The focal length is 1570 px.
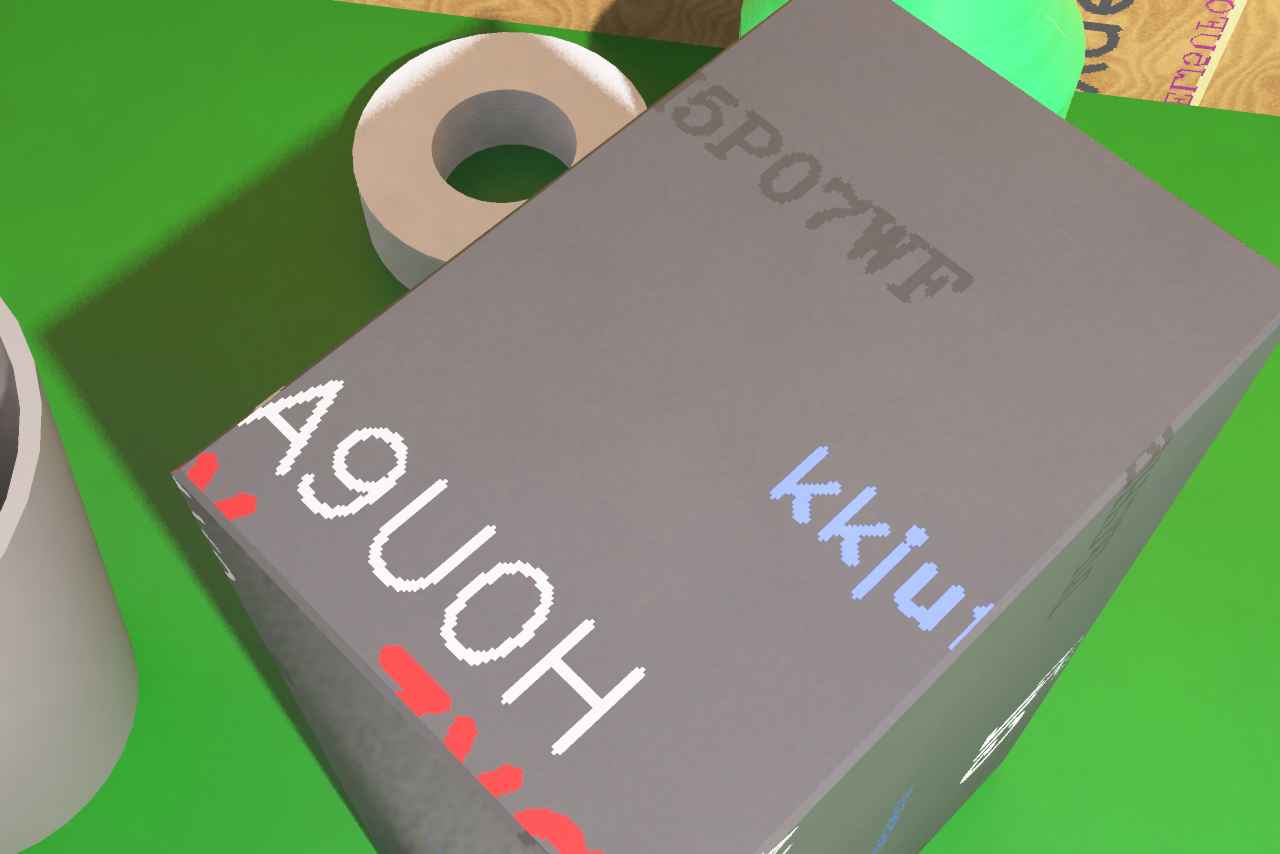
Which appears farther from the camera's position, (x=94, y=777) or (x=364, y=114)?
(x=364, y=114)

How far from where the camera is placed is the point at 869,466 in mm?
150

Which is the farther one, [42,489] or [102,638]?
[102,638]

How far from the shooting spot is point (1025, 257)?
0.532ft

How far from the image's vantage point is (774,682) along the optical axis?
139mm

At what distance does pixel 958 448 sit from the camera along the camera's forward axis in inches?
5.94

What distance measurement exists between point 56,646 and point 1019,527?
16.0 cm

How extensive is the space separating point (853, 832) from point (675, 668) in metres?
0.046

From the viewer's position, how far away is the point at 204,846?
28.9cm

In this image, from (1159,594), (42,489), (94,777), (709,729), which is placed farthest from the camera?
(1159,594)

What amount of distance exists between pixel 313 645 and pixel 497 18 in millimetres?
266

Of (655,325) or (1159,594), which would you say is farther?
(1159,594)

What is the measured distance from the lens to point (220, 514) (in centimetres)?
14.8

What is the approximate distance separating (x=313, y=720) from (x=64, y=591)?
5.9cm

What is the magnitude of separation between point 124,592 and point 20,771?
62 millimetres

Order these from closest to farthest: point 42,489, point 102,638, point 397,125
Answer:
point 42,489 → point 102,638 → point 397,125

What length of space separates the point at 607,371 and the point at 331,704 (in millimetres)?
53

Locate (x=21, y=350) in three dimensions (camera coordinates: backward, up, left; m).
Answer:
(-0.227, 0.011, 0.089)

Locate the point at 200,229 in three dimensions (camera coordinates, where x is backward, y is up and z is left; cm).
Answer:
(-35.8, 4.5, 10.0)

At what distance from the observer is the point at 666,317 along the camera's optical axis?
6.23 inches

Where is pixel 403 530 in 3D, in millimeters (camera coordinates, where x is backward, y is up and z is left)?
(-147, -10, 22)

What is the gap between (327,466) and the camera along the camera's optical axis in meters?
0.150

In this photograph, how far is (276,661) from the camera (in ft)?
0.628
